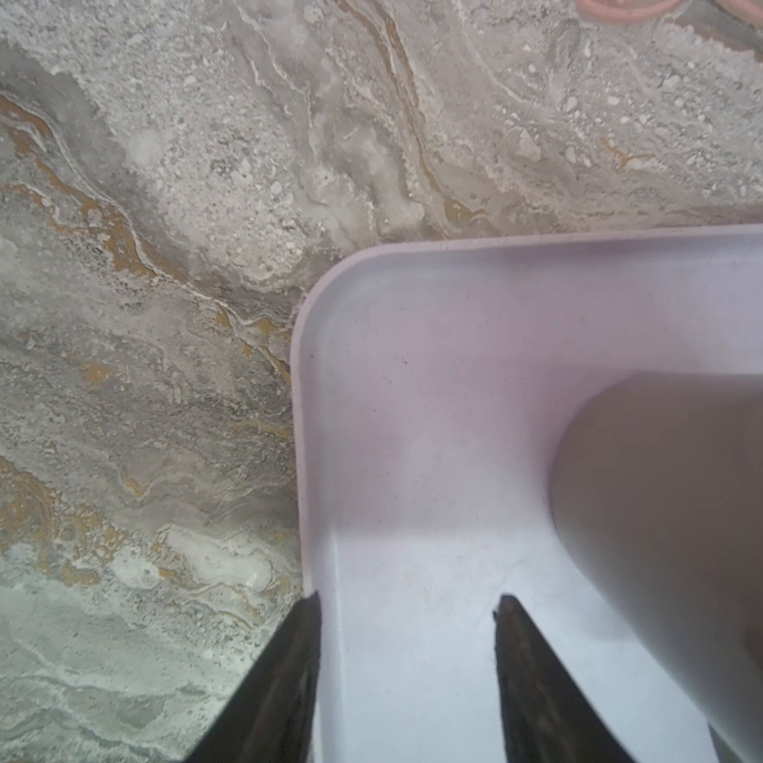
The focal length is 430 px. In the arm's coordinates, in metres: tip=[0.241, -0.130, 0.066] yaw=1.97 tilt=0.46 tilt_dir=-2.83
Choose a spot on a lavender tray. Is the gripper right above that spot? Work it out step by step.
Lavender tray: pixel (306, 396)
Where the gripper would land: (397, 527)
Error right in the image ≈ -0.030 m
Error up in the image ≈ 0.044 m
Image right, in the arm's axes = (cos(yaw), sin(yaw)) = (cos(1.97), sin(1.97)) = (-0.389, 0.921)
Image up, in the arm's axes = (-sin(yaw), cos(yaw)) = (-0.921, -0.389)
Move = error right × image right + error up × image up = -0.030 × (-0.389, 0.921) + 0.044 × (-0.921, -0.389) = (-0.029, -0.045) m
Goal = tip + move = (0.241, -0.130) + (-0.029, -0.045) = (0.212, -0.175) m
Distance to move = √((-0.029)² + (-0.045)²) = 0.054 m
Lined up (within 0.02 m)? 0.054 ≥ 0.02, so no
